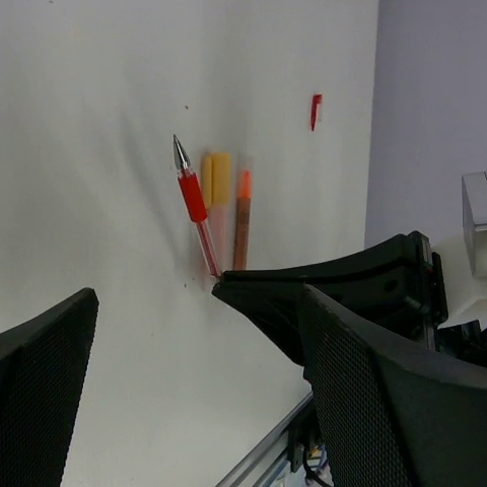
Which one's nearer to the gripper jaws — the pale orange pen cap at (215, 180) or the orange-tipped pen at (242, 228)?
the pale orange pen cap

